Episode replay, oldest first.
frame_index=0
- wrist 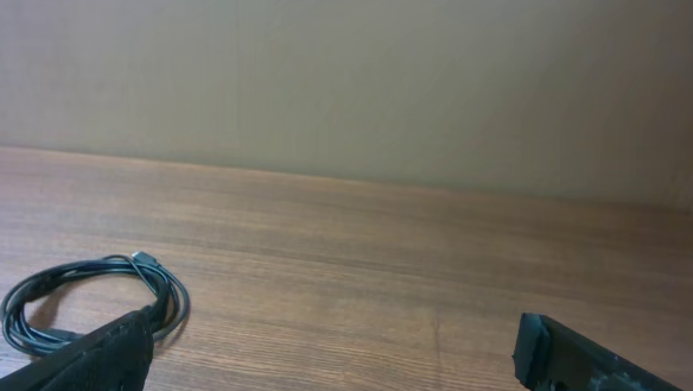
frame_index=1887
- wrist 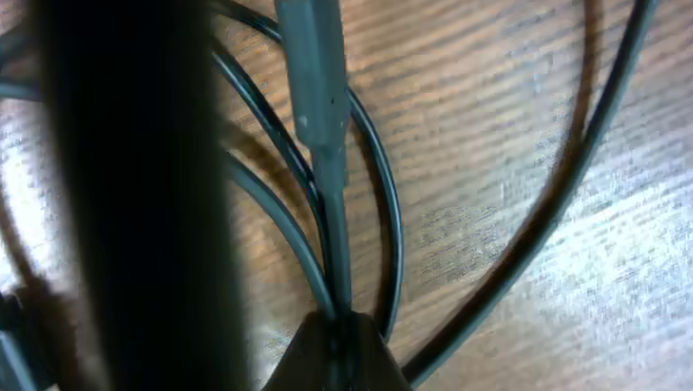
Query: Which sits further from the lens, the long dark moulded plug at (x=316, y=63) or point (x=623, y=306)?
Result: point (x=623, y=306)
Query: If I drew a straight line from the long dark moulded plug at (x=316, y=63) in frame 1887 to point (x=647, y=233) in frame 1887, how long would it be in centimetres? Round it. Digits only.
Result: 10
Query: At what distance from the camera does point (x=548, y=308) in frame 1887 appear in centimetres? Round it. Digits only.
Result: 11
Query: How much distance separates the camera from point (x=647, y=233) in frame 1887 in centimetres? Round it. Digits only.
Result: 10
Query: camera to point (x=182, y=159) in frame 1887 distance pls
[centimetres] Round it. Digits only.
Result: 8
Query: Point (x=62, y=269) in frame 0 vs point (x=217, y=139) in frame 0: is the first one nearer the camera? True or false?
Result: True.
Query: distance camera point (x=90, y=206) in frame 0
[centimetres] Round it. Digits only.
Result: 50
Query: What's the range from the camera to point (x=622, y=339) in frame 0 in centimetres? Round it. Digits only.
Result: 36
